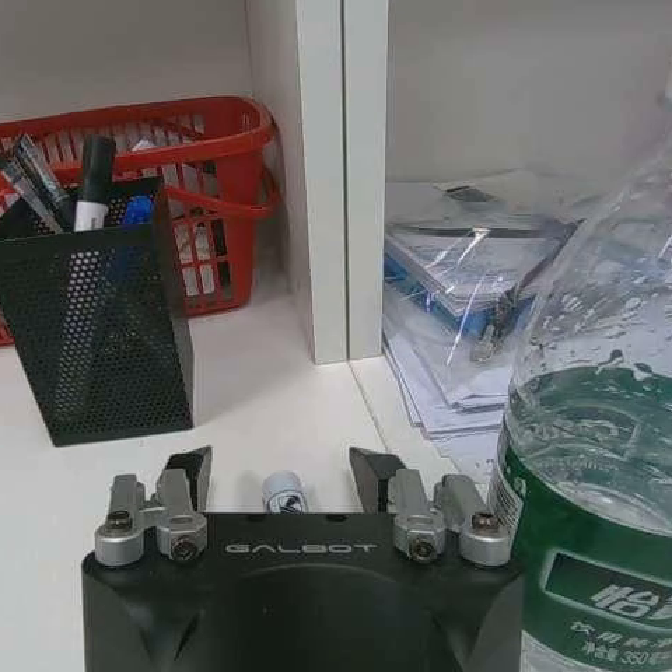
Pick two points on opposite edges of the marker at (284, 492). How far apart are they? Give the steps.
True size ~ 1.6 cm
Edges: (262, 492), (303, 492)
Size in pixels = 303 - 262 = 41 px
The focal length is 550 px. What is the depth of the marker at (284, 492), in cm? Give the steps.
Depth = focal length * true size / size in pixels = 550 * 1.6 / 41 = 21.5 cm
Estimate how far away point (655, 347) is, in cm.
10.3
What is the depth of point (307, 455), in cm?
25.3
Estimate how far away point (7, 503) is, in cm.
24.6
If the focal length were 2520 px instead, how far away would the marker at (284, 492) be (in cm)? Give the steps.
Depth = focal length * true size / size in pixels = 2520 * 1.6 / 41 = 98.3 cm
